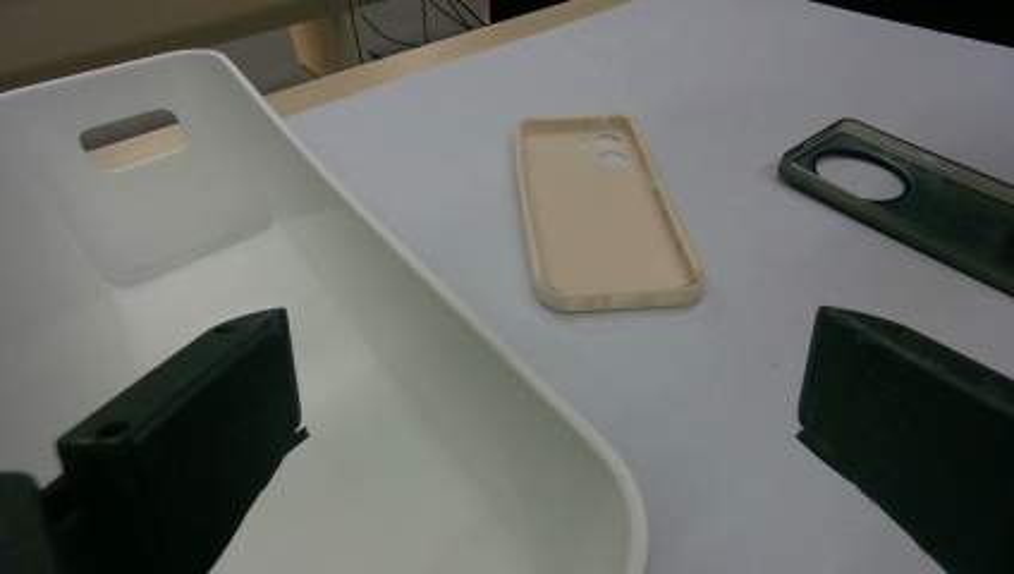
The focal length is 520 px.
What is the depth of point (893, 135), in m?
0.350
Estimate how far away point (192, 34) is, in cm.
138.4
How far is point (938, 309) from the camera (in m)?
0.241
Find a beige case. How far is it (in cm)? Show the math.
Pixel: (611, 249)
Endpoints: (525, 218), (673, 208)
Span in the image = sqrt((673 - 525)^2 + (218 - 208)^2) = 148 px
Actual span: about 8.3 cm
Distance from the camera = focal length * actual span / span in the image = 520 * 8.3 / 148 = 29.2 cm
